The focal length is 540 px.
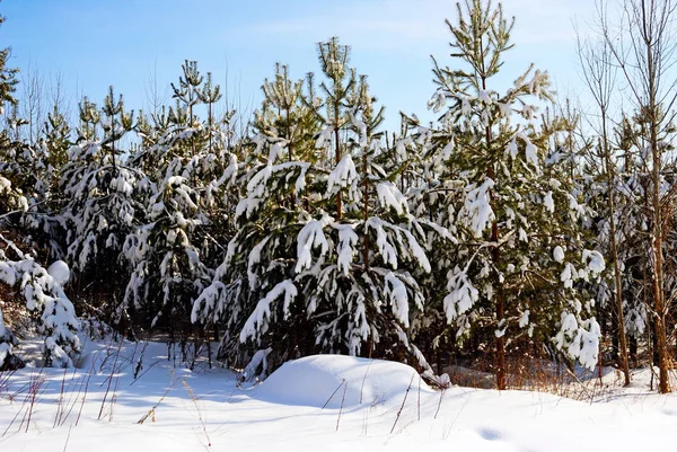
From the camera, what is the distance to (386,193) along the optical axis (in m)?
7.12

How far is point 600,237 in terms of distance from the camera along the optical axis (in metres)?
13.6

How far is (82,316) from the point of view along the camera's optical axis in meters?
10.9

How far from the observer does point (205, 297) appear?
29.7ft

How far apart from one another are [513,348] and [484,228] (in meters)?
4.12

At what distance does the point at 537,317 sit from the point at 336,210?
11.5ft

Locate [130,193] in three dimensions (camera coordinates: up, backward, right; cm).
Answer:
(69, -1149, -440)

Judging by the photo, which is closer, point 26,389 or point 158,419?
point 158,419

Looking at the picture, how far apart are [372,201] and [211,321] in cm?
379

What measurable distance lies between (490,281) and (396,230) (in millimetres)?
2029

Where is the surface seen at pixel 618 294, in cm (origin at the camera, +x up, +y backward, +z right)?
(-140, -1103, 569)

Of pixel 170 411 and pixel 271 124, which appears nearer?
pixel 170 411

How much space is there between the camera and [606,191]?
44.6 ft

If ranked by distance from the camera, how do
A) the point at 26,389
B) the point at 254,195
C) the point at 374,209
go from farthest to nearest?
the point at 374,209 → the point at 254,195 → the point at 26,389

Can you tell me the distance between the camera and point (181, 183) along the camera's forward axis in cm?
1034

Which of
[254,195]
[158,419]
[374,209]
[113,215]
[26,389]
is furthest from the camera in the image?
[113,215]

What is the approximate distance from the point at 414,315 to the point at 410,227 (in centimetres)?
175

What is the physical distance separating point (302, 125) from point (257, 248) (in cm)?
198

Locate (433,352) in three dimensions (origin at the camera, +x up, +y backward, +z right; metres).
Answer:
(-2.57, -11.06, 1.94)

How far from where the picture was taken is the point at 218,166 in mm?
10969

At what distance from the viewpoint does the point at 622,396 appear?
30.4ft

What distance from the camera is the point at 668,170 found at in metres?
13.6

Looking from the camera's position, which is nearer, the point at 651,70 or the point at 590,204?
the point at 651,70
